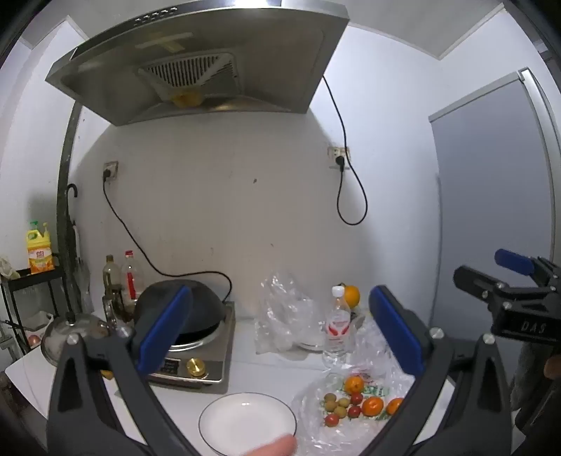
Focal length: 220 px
checking depth order, the surface at (399,157) or the surface at (165,342) nearer the camera?
a: the surface at (399,157)
b: the surface at (165,342)
b

the surface at (386,383) or the surface at (269,170) nearer to camera
a: the surface at (386,383)
b: the surface at (269,170)
a

What's the z-distance of the surface at (400,244) from the camera?
a: 174.0 centimeters
b: 121.1 centimeters
c: 84.3 centimeters
d: 58.7 centimeters
c

From where this photo was taken, how far away is the surface at (224,180)?
a: 77.6 centimeters
b: 45.7 centimeters
a

The surface at (254,154) — depth?
a: 78.3 centimeters
b: 40.5 centimeters
a

